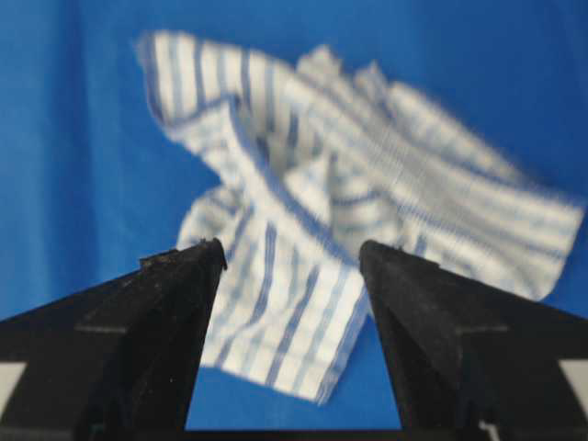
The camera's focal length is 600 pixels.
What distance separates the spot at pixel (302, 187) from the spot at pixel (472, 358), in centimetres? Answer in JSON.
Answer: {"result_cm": 21.9}
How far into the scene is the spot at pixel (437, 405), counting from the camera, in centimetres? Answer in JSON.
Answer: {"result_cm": 11.7}
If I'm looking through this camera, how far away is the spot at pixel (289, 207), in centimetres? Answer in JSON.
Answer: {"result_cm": 30.3}
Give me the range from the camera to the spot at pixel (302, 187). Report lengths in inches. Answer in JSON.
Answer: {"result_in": 11.8}
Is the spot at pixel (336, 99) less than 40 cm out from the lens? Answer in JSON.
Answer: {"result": true}
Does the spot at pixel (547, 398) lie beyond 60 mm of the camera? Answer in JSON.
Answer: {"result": true}
